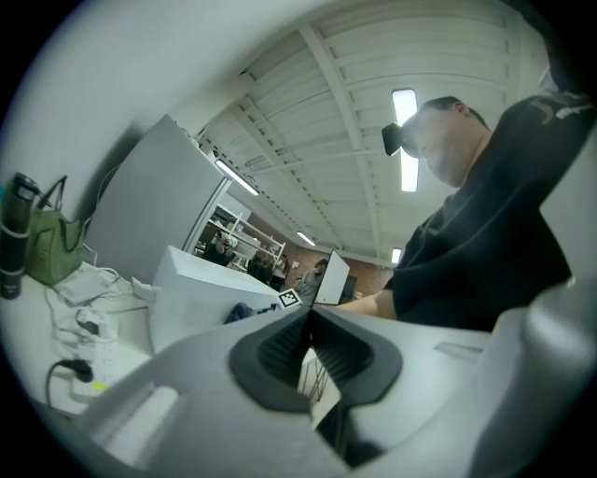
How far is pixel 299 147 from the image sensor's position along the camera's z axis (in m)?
2.075

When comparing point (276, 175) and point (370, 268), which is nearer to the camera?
point (276, 175)

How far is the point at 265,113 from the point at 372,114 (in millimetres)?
1447

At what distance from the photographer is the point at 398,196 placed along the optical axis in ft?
7.083

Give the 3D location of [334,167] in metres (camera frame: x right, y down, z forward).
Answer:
(0.523, -1.176, 2.193)

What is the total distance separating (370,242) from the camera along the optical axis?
13.932 feet

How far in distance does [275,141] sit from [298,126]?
1.859 ft

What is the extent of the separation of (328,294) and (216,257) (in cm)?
193.6

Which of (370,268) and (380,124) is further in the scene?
(370,268)

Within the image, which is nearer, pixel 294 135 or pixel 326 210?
pixel 294 135

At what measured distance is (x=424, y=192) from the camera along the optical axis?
179.5cm

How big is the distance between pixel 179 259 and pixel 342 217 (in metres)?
3.629

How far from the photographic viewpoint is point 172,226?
0.577m

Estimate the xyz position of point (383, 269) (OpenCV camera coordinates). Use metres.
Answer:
(2.760, 1.079, 4.397)

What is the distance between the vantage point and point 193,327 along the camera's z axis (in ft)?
0.975

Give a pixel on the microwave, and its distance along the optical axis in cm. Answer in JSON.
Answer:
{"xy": [201, 294], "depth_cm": 31.1}

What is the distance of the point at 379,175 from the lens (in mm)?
1953

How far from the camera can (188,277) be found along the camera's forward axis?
28.3 cm
